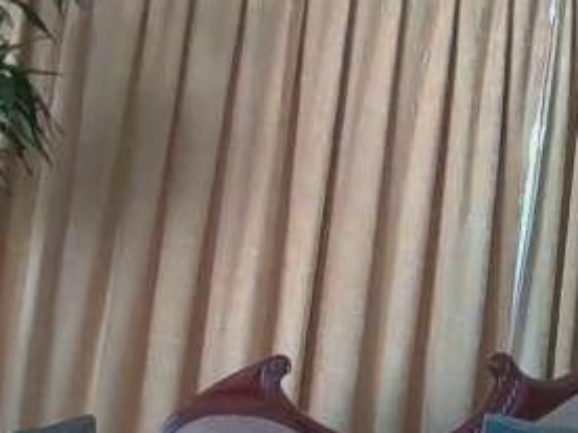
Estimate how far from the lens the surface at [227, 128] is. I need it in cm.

271.5 cm

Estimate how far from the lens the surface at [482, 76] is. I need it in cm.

269.2 cm

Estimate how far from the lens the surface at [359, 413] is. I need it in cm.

258.9 cm

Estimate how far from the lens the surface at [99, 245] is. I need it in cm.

266.6 cm

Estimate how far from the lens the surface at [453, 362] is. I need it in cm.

257.4 cm

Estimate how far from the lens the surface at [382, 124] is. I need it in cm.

267.2 cm

